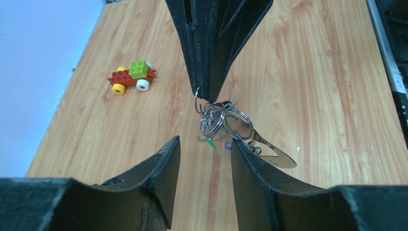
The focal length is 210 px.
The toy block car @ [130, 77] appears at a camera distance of 45.3 centimetres.
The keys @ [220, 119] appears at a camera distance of 14.0 centimetres.
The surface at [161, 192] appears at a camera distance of 8.2 centimetres.
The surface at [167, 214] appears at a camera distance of 9.7 centimetres.
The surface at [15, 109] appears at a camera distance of 46.5 centimetres.
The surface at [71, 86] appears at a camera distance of 55.5 centimetres.
